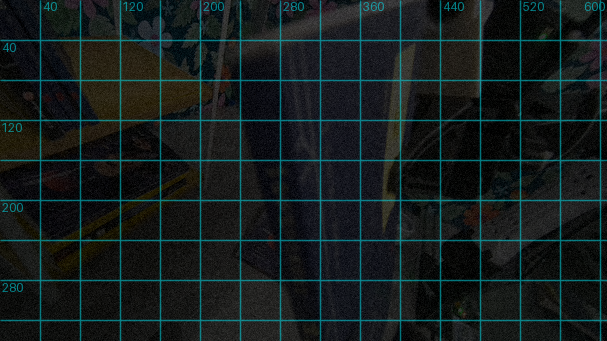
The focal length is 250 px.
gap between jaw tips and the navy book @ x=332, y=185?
roughly 60 millimeters
